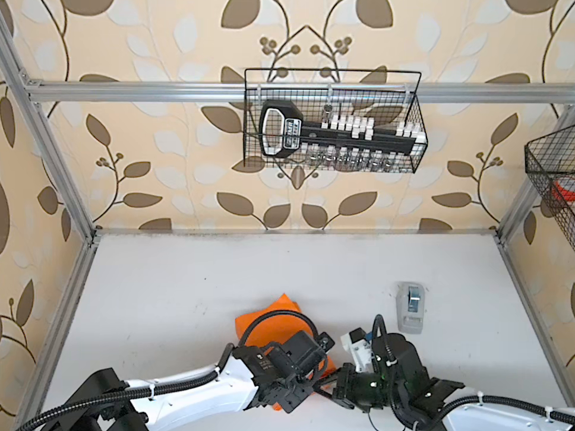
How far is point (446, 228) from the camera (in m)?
1.250
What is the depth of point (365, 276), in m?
1.142
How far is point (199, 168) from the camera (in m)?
1.096
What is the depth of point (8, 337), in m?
0.922
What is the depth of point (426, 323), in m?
1.022
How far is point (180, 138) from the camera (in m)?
1.032
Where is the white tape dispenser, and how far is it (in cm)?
(410, 295), 102.3 cm
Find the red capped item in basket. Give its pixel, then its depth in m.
(565, 187), 0.888 m
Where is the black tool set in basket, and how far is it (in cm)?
(282, 132), 86.1 cm
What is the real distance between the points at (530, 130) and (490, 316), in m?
0.442
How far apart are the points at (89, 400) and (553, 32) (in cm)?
103.2
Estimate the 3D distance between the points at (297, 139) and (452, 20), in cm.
36.6
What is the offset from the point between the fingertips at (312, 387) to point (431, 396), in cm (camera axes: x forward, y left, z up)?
-19.0, -16.1, 3.4
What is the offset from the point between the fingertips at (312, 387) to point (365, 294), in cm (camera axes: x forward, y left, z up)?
23.4, -15.3, 17.1
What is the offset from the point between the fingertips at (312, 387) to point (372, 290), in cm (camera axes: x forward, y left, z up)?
24.0, -17.4, 18.2
